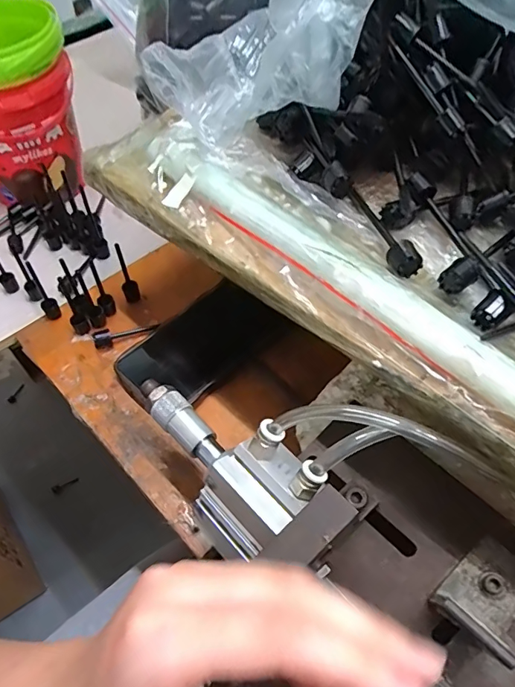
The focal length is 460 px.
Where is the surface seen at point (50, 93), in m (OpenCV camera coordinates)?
(-0.196, -0.230, 0.455)

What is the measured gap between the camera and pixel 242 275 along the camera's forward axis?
280 mm

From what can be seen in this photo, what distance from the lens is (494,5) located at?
252 millimetres

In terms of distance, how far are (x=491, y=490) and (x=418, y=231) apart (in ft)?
0.52

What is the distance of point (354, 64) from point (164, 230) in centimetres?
16.1

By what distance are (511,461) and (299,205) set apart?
18.9 centimetres

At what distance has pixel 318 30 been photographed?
0.26 metres

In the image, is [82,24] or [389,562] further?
[82,24]

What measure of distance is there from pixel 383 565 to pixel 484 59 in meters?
0.31

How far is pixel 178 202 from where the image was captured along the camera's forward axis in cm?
31.2

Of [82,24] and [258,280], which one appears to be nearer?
[258,280]

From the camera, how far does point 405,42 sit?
0.30 m

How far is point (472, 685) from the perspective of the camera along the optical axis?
0.738 ft

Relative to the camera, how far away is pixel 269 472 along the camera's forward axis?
242mm

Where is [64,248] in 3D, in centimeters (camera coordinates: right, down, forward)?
(-20.6, -9.7, 49.4)

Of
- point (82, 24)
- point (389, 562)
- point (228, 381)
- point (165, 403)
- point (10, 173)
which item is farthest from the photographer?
point (82, 24)

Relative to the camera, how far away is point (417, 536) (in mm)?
263

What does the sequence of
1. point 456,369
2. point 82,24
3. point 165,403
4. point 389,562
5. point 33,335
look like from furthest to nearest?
point 82,24
point 33,335
point 165,403
point 389,562
point 456,369

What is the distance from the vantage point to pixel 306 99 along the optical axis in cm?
28.7

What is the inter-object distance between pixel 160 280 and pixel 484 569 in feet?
1.16

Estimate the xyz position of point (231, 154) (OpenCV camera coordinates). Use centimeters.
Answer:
(-1.8, -11.9, 31.8)

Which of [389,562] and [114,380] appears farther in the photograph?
[114,380]

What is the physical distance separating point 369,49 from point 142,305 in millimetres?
260
